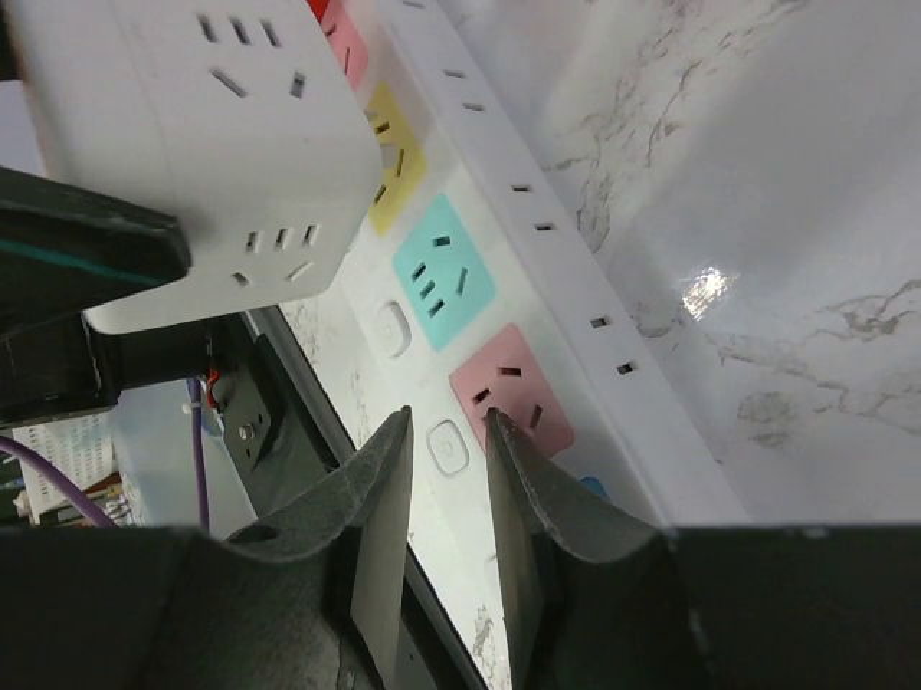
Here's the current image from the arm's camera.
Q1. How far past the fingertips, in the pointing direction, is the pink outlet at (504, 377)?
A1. 0.3 in or so.

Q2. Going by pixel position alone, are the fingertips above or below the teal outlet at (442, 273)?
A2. The fingertips appear below the teal outlet at (442, 273) in the picture.

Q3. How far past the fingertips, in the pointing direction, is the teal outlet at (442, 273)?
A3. 1.5 in or so.

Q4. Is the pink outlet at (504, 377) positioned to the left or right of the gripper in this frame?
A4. That's right.

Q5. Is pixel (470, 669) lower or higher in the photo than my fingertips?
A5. In the photo, pixel (470, 669) appears lower than the fingertips.

